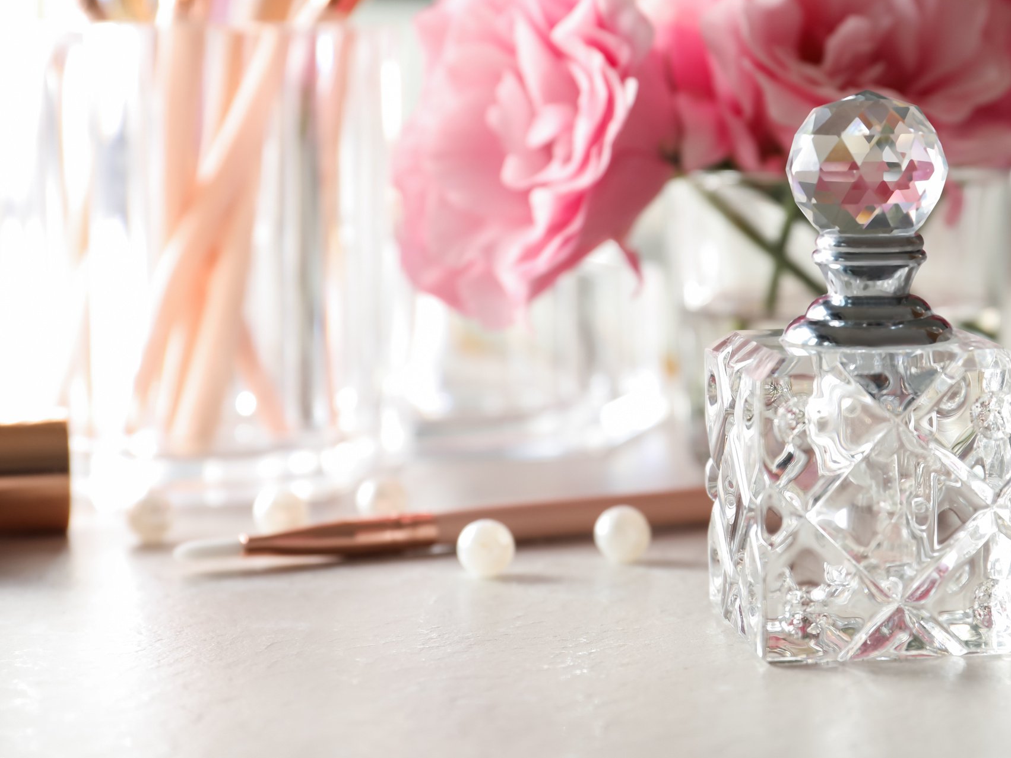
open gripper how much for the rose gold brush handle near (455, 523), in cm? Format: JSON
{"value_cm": 0.8}
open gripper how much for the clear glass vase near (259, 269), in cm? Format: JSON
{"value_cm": 6.3}
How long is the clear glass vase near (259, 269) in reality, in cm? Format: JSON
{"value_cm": 9.9}
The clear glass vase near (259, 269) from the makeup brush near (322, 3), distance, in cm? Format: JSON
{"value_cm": 5.8}
